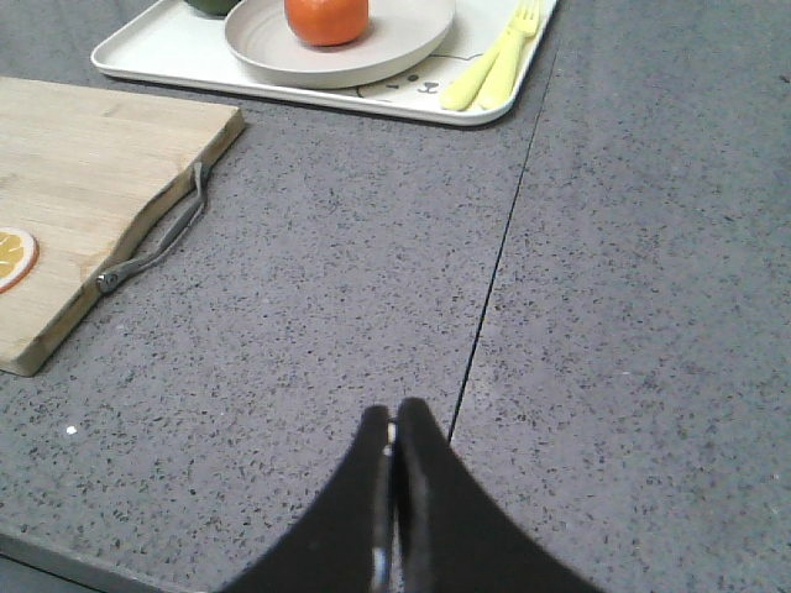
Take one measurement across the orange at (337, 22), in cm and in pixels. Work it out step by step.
Actual size: about 6.7 cm
Opposite edges: (288, 22), (367, 22)
Size in pixels = 367 - 288 = 79 px
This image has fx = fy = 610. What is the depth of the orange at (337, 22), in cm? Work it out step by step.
Depth = focal length * actual size / size in pixels = 610 * 6.7 / 79 = 51.7 cm
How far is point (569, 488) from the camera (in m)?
0.261
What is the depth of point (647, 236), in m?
0.361
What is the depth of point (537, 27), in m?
0.523
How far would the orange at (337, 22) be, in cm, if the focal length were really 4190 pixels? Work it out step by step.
Depth = focal length * actual size / size in pixels = 4190 * 6.7 / 79 = 355.4 cm
